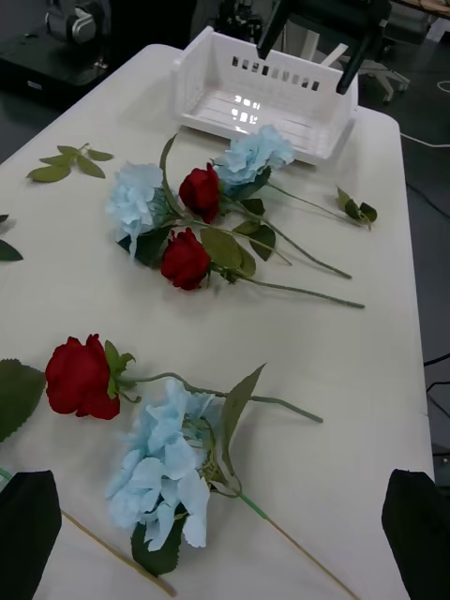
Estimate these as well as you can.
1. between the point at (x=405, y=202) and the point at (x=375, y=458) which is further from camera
the point at (x=405, y=202)
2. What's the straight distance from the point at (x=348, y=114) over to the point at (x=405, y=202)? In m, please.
0.217 meters
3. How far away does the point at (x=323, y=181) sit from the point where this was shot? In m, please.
0.759 meters
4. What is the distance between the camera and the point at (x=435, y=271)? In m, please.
1.966 meters
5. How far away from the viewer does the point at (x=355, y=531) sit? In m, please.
0.378 meters
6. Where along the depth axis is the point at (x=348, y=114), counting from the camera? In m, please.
0.703 meters
